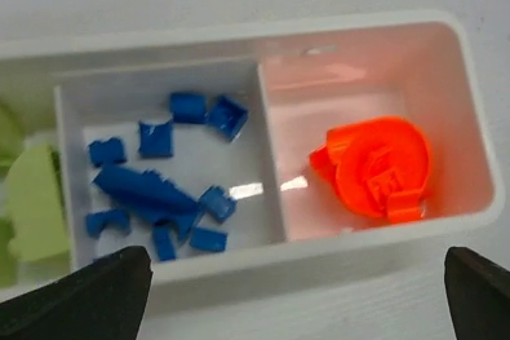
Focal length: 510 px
In gripper-forward terms, how far away is the orange lego @ (375,166) from the tips?
[A] 158mm
[B] 309mm
[C] 81mm
Answer: C
In gripper-forward terms, how far away is the white tray @ (475,140) from the tips?
[A] 19mm
[B] 156mm
[C] 38mm
[D] 77mm
Answer: D
Relative to my gripper, is the orange lego @ (375,166) on the left or the right?
[A] left
[B] right
Answer: B
For alignment with the white tray @ (475,140), what lateral step should the arm take?
[A] left by 72mm
[B] right by 72mm
Answer: B
